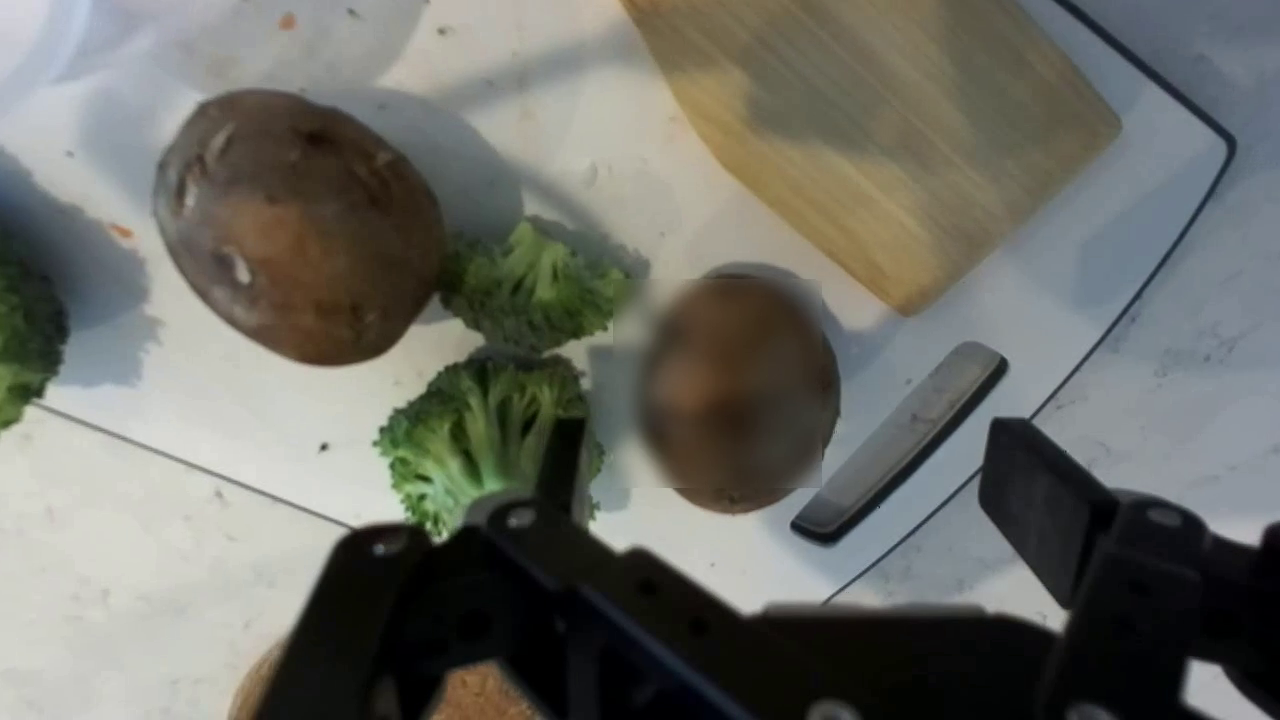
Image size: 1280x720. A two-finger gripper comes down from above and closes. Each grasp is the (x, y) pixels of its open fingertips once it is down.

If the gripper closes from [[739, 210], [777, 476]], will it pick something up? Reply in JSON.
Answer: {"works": true}

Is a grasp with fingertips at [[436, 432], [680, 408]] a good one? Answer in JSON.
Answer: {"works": false, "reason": "finger_hits_object"}

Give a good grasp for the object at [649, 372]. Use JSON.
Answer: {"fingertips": [[596, 401], [872, 326]]}

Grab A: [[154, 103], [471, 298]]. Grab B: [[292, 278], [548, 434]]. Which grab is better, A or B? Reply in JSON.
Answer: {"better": "A", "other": "finger_hits_object"}

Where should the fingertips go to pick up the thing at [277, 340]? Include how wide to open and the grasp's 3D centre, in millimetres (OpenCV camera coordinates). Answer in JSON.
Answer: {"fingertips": [[153, 60], [474, 323]], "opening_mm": 75, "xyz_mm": [-63, -31, 147]}

